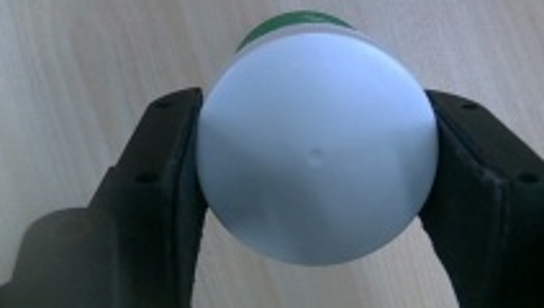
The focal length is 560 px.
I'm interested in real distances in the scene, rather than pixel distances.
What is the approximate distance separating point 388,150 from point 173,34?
0.12m

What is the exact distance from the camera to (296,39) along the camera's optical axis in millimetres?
84

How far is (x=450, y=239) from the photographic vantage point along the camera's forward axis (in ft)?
0.29

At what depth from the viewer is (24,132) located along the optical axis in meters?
0.20

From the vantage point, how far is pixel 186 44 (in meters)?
0.19

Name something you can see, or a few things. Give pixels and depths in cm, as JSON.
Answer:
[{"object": "white bottle", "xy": [316, 155], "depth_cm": 8.7}]

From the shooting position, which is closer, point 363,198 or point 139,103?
point 363,198

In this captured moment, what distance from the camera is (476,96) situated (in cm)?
19.1

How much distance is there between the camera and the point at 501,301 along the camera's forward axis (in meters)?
0.08

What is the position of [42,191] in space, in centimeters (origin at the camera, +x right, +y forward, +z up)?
(-8.2, 19.9, -1.3)

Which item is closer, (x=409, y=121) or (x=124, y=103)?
(x=409, y=121)

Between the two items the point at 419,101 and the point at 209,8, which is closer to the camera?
the point at 419,101

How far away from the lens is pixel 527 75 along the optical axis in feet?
0.62

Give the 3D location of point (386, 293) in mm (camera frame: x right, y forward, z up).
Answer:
(40, 205, -49)

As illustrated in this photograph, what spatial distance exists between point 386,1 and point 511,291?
0.13m

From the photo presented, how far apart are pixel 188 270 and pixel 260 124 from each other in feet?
0.08

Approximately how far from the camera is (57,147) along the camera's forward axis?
0.20m

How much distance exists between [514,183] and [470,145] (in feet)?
0.04
